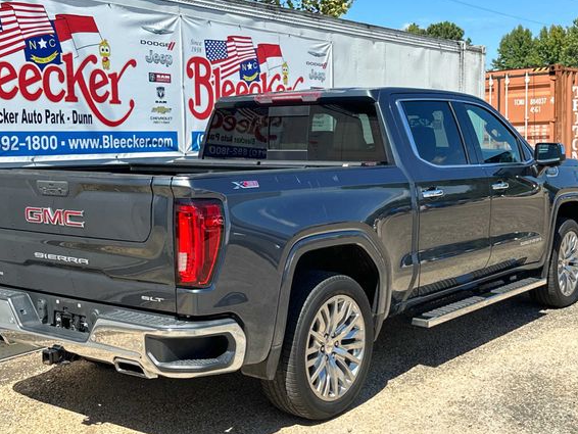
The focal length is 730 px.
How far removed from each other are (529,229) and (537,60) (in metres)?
64.2

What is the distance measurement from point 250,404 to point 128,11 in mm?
3848

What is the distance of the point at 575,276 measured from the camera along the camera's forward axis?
7.10 meters

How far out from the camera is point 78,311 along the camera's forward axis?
3811 millimetres

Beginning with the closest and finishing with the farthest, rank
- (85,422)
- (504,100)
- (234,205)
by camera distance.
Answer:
(234,205) < (85,422) < (504,100)

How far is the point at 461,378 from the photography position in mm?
5095

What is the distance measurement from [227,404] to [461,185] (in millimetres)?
2245

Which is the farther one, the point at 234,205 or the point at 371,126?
the point at 371,126

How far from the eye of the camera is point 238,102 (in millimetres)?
5598

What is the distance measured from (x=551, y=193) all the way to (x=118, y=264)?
4196 mm

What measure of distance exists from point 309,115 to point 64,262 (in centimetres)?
215

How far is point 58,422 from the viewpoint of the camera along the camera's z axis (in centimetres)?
437

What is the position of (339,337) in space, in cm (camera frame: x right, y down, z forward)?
(30, 72, 436)

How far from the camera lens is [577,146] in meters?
14.1

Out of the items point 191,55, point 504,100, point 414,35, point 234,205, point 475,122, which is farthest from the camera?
point 504,100

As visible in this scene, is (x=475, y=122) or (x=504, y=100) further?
(x=504, y=100)

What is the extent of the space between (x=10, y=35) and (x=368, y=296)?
349 cm

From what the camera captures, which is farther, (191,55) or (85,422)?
(191,55)

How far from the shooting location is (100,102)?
6531 mm

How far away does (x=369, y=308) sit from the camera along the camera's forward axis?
14.9 ft

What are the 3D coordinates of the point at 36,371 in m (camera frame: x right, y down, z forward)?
(-1.87, 1.14, 5.38)

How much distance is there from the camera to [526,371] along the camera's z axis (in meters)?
5.24

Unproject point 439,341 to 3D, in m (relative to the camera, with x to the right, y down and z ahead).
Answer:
(1.22, 1.01, 5.98)
